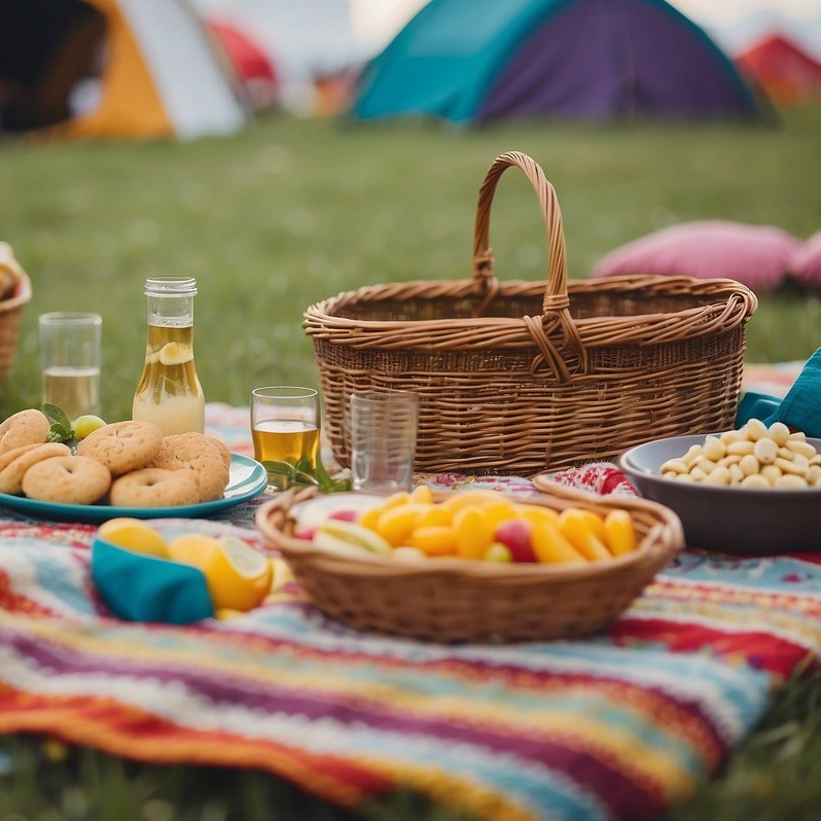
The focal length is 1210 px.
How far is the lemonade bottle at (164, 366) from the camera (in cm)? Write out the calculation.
Opposite edges: (168, 277), (168, 434)
Real size ≈ 31.9 cm
Size in the image = 434 - 277 = 157 px
Depth = focal length × real size / size in the image = 1210 × 31.9 / 157 = 245.9 cm
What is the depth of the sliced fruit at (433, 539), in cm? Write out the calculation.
Opposite edges: (410, 541), (455, 541)
Real size ≈ 6.5 cm
Size in the image = 455 - 410 = 45 px
Depth = focal length × real size / size in the image = 1210 × 6.5 / 45 = 174.8 cm
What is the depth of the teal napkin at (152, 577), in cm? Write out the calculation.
Opposite edges: (90, 572), (214, 610)
Real size ≈ 19.5 cm
Size in the image = √((214 - 90)² + (610 - 572)²) = 130 px
Depth = focal length × real size / size in the image = 1210 × 19.5 / 130 = 181.5 cm
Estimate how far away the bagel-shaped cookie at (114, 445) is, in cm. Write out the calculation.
Opposite edges: (79, 455), (157, 427)
Real size ≈ 15.3 cm
Size in the image = √((157 - 79)² + (455 - 427)²) = 83 px
Depth = focal length × real size / size in the image = 1210 × 15.3 / 83 = 223.0 cm
